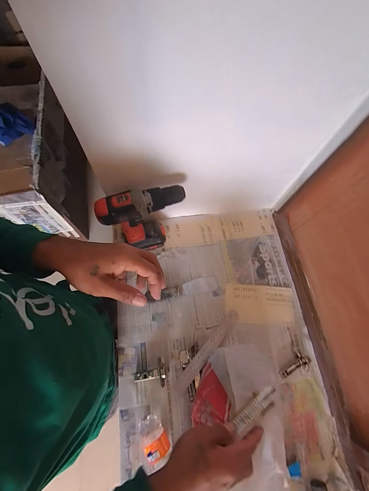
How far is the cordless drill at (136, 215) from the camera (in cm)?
54.2
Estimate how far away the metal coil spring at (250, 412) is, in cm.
37.5
